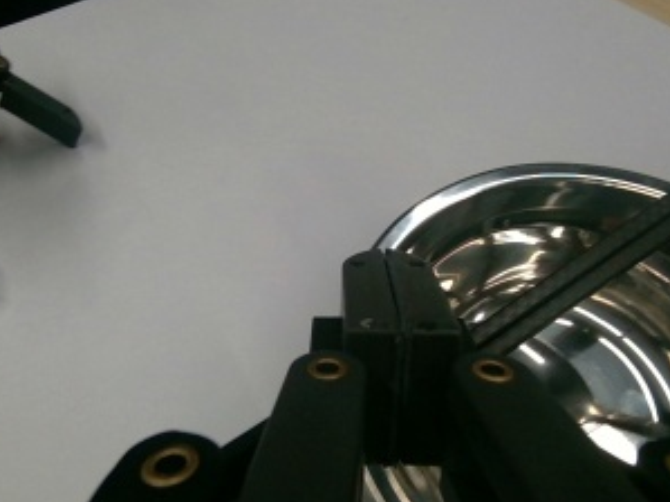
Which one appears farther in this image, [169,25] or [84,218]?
[169,25]

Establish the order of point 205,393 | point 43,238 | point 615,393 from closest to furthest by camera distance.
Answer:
point 615,393 < point 205,393 < point 43,238

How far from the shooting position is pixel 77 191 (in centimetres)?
25.4

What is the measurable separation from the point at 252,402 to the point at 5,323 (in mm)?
120

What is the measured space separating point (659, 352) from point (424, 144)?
0.14m

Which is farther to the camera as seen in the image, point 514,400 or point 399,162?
point 399,162

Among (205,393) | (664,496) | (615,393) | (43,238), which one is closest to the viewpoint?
(664,496)

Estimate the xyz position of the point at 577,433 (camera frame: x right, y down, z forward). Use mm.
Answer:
(28, 22, 57)

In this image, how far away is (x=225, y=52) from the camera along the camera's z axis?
312mm

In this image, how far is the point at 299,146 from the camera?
0.26 metres

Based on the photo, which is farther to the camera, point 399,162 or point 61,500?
point 399,162

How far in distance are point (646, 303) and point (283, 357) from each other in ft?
0.43

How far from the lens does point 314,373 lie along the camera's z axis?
0.07 metres

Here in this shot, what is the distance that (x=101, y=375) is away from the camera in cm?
19.4

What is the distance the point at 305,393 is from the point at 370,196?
17.6 cm

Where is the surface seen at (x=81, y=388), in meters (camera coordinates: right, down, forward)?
(-0.100, 0.055, 0.191)

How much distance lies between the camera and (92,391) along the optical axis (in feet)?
0.62

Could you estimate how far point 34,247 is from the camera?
23.5 centimetres

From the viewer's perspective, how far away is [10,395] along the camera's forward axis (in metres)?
0.19

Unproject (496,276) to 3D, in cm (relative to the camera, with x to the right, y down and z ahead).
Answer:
(5.8, 0.9, 17.5)

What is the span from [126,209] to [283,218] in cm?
8.1

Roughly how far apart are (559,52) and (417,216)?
18.9 centimetres

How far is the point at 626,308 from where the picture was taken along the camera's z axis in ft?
0.55
